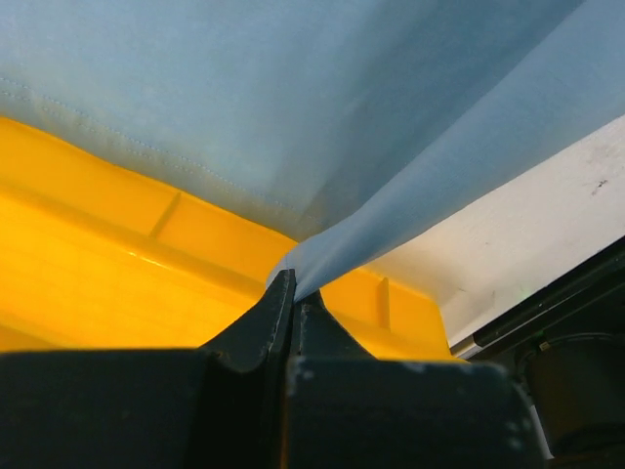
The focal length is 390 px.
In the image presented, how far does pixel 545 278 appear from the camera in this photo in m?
0.22

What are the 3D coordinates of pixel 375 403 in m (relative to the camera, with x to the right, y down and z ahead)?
(0.005, 0.013, 0.031)

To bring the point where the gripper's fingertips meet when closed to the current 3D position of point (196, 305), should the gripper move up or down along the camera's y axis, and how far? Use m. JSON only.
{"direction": "down", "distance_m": 0.031}

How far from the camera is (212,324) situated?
289mm

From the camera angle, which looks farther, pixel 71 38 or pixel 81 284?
pixel 81 284

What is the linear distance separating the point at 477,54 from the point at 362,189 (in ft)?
0.26

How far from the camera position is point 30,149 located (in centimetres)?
18.3

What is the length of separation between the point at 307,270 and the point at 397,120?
0.08 m

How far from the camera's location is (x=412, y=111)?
0.557 feet

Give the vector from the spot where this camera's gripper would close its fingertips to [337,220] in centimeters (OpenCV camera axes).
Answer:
(2.0, -2.7, 6.5)

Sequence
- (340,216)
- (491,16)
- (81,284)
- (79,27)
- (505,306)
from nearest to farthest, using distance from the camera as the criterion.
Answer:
(491,16), (79,27), (340,216), (505,306), (81,284)

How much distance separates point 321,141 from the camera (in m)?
0.18

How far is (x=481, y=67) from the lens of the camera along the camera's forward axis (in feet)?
0.51

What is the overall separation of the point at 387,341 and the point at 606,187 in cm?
12.8

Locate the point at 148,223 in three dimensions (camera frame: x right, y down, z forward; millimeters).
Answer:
(-76, -7, 180)

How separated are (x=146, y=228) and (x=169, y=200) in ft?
0.08

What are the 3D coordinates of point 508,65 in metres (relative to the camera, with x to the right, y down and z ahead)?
(0.080, -0.070, 0.153)

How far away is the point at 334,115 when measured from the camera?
0.18 metres

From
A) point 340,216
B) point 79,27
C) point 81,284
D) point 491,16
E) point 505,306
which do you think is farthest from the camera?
point 81,284

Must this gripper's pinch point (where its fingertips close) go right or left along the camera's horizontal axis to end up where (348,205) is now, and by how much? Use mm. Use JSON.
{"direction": "right", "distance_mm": 25}

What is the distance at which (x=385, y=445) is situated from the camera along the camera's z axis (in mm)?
29

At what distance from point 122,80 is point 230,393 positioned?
0.588 feet

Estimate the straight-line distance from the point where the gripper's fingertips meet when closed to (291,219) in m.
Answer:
0.07

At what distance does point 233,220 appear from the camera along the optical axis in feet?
0.69

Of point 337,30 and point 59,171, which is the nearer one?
point 337,30

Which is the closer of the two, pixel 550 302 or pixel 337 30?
pixel 337 30

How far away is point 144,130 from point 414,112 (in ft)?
0.43
